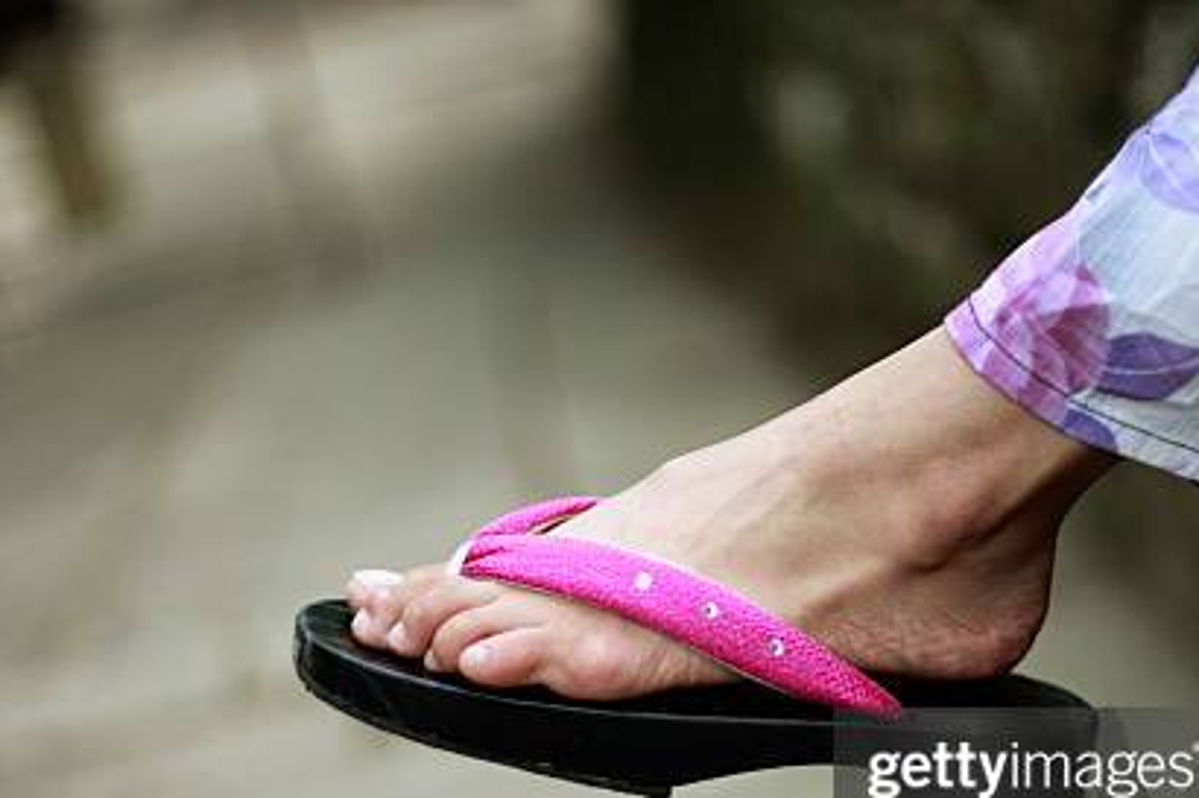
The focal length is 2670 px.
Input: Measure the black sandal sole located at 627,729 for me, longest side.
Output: Maybe 23.7 cm.
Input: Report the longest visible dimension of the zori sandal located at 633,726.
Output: 23.9 cm or so.
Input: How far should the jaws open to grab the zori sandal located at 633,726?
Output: My estimate is 8.9 cm.
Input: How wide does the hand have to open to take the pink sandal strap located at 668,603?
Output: That'd be about 1.9 cm.
